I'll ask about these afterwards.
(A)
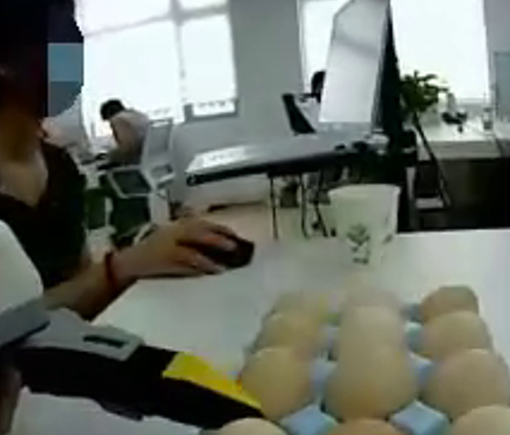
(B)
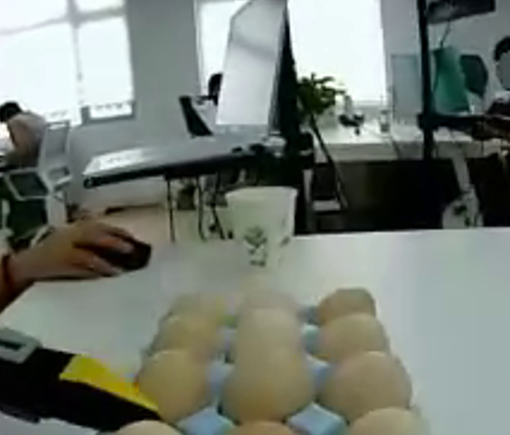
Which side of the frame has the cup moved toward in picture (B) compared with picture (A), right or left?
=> left
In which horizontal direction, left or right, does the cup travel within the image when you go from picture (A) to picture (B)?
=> left
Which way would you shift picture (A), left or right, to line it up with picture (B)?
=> left
